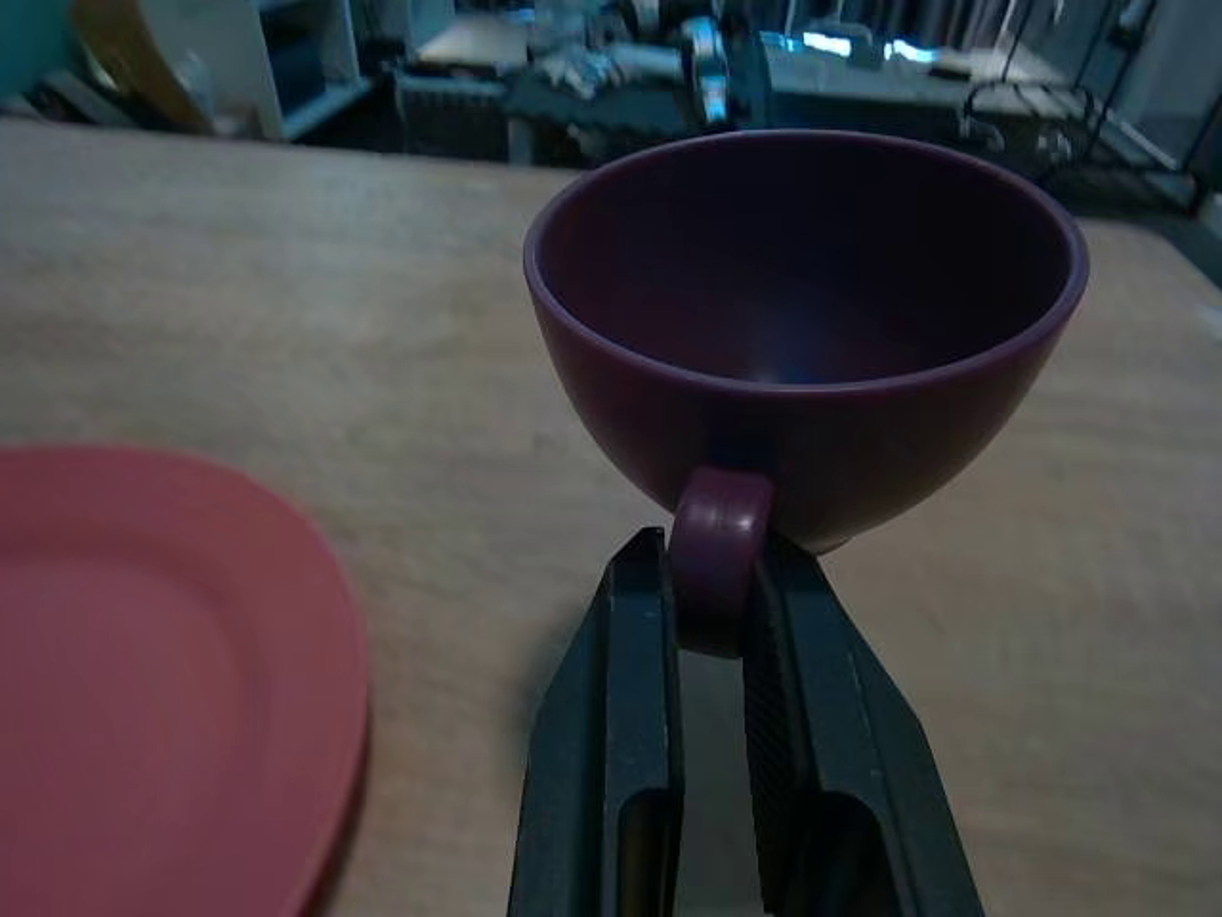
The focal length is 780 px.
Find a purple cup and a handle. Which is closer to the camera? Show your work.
Purple cup: at (795, 323), depth ≈ 16.9 cm
Handle: at (722, 511), depth ≈ 9.4 cm
Comparison: 9.4 < 16.9
Closer to the camera: handle
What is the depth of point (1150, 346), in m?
0.340
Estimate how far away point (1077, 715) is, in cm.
19.5
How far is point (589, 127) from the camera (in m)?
1.391
